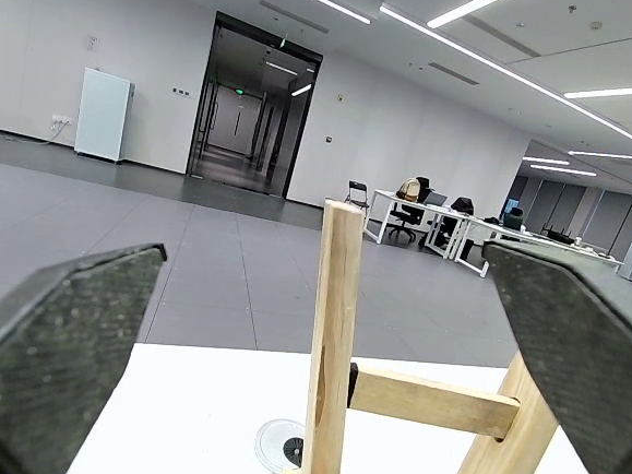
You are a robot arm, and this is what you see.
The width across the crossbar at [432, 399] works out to 2.8 centimetres.
